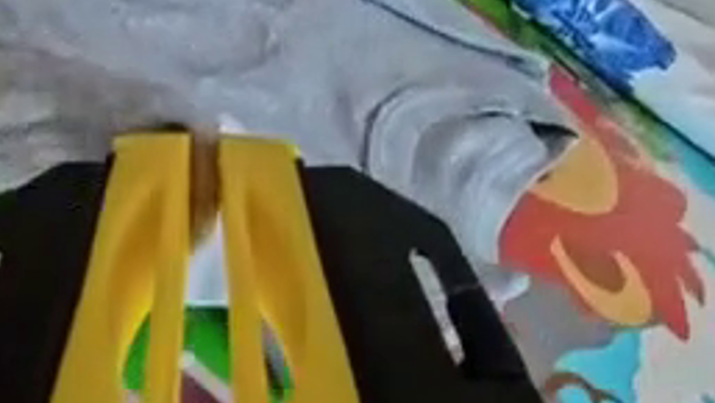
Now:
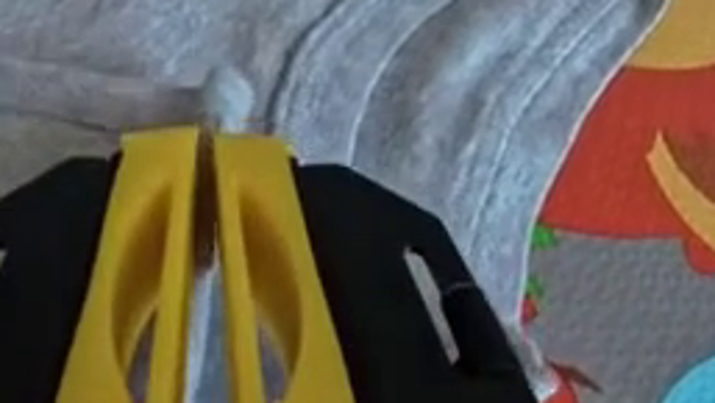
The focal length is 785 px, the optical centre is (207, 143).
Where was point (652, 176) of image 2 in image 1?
[552, 255]
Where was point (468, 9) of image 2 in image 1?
[459, 123]
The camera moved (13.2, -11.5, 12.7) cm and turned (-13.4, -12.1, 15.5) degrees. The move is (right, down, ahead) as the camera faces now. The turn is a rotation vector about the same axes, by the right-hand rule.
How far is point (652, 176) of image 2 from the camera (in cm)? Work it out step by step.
Match in image 1: (552, 255)
Lens distortion: too large to triangulate
Estimated depth ≈ 26.5 cm
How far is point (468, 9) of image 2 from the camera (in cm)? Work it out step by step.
Match in image 1: (459, 123)
Lens distortion: too large to triangulate
Estimated depth ≈ 30.3 cm
